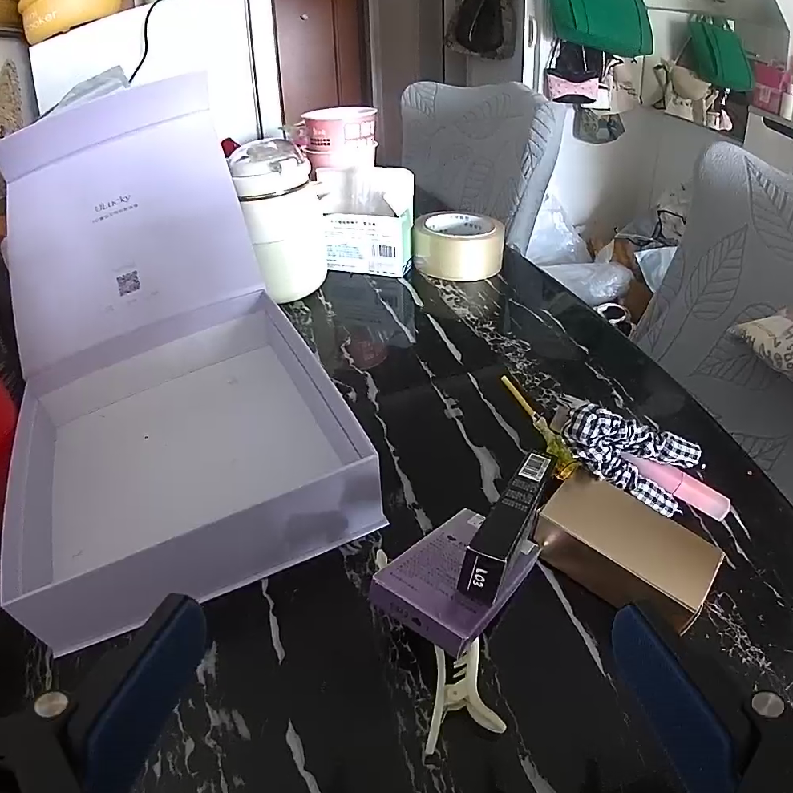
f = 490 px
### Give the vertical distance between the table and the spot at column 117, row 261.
10.7 centimetres.

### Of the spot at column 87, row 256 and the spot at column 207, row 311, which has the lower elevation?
The spot at column 207, row 311.

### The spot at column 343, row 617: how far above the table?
0.0 centimetres.

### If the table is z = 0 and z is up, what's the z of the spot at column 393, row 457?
0.0 centimetres.

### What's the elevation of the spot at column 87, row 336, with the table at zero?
6.8 centimetres.

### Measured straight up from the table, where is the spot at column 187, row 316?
5.5 centimetres.

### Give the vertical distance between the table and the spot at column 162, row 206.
13.4 centimetres.

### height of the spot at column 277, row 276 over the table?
3.5 centimetres.

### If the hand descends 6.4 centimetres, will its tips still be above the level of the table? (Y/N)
Y.

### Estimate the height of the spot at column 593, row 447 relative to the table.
5.5 centimetres.

